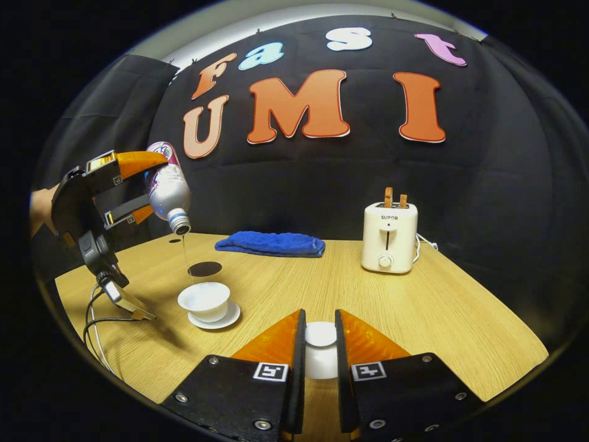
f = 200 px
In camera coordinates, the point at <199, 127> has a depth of 25.2 in.
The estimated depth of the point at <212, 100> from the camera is 23.3 in.
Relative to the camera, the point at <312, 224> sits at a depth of 24.7 in.
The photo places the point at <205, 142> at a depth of 25.6 in.
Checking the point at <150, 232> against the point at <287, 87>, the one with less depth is the point at <287, 87>.
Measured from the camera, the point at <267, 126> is 22.2 in away.
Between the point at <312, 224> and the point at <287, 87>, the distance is 20.1 in.
